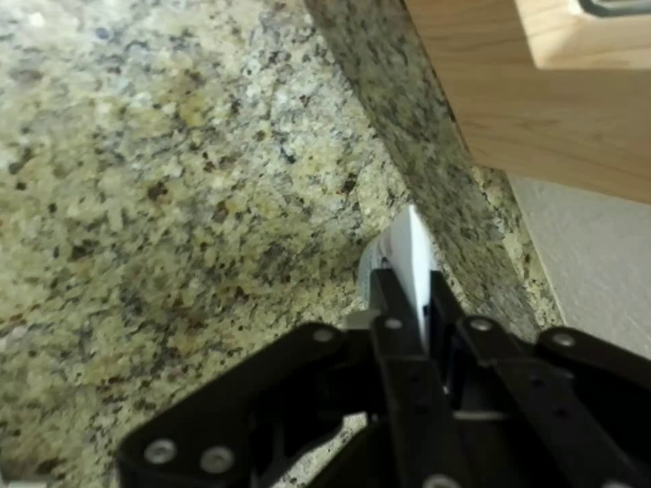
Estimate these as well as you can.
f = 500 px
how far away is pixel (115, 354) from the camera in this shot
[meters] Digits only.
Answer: 0.276
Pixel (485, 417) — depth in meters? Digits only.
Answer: 0.097
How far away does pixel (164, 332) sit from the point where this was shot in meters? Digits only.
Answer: 0.286
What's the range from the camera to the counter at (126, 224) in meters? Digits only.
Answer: 0.256
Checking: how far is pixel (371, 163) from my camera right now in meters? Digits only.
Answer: 0.313
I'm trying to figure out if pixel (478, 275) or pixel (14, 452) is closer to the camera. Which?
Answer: pixel (14, 452)
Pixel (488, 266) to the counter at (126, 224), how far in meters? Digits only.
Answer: 0.218
